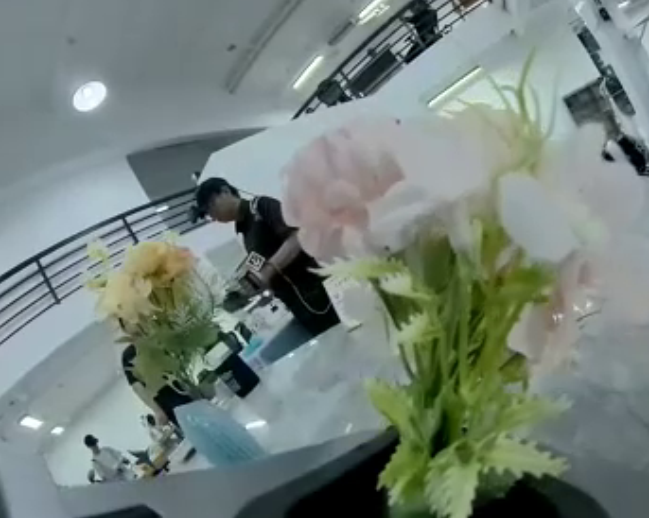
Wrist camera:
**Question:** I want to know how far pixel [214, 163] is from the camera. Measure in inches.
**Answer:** ~198.7 in

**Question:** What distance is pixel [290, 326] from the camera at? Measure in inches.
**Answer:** ~66.6 in

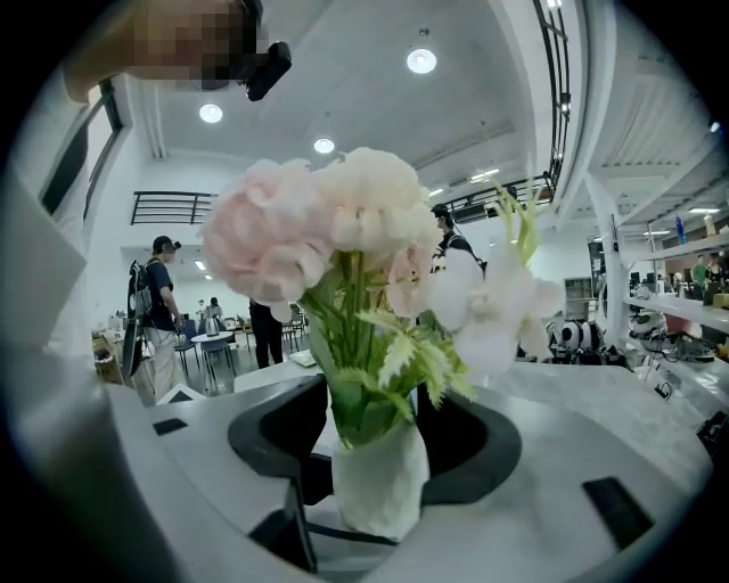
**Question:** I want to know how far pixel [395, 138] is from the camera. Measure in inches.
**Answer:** ~177.2 in

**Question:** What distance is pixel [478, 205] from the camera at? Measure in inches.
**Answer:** ~165.1 in

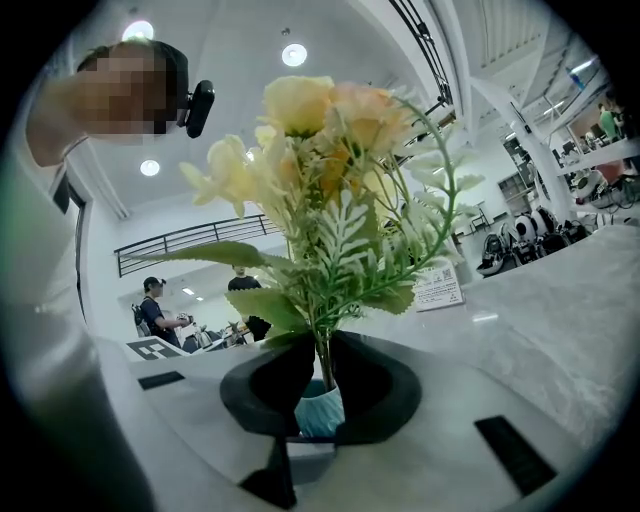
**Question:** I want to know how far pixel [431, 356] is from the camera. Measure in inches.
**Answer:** ~7.4 in

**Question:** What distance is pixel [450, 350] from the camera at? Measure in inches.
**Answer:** ~6.8 in

